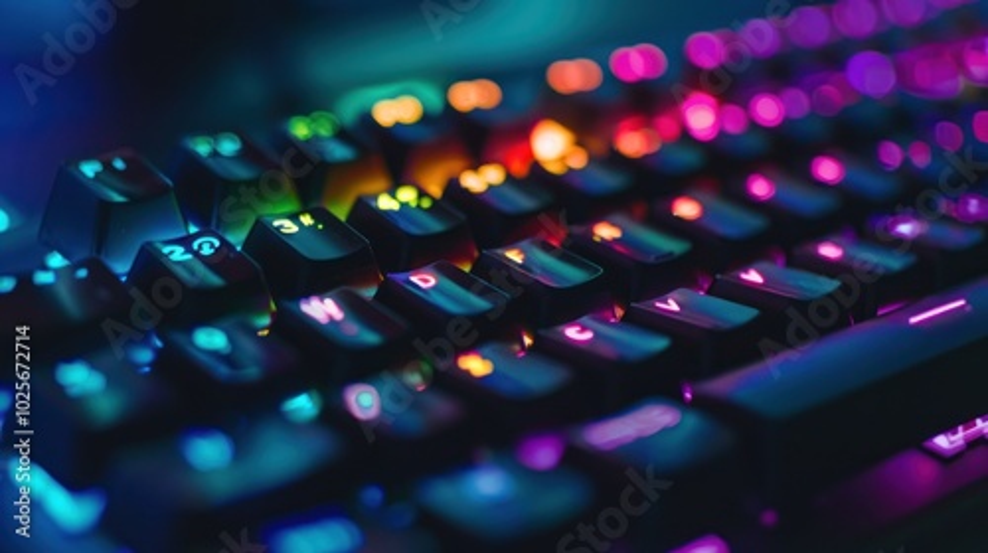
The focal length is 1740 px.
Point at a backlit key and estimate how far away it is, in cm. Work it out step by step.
Position in the image: (311, 253)
Opposite edges: (246, 241), (376, 267)
Apparent size = √((376 − 246)² + (267 − 241)²) = 133 px
True size ≈ 1.7 cm
Depth = focal length × true size ÷ apparent size = 1740 × 1.7 ÷ 133 = 22.2 cm
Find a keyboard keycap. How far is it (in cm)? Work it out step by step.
Position in the image: (109, 210)
Opposite edges: (42, 222), (174, 198)
Apparent size = √((174 − 42)² + (222 − 198)²) = 134 px
True size ≈ 1.8 cm
Depth = focal length × true size ÷ apparent size = 1740 × 1.8 ÷ 134 = 23.4 cm
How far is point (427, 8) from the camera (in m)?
0.282
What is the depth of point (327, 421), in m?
0.202
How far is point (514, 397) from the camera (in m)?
0.203
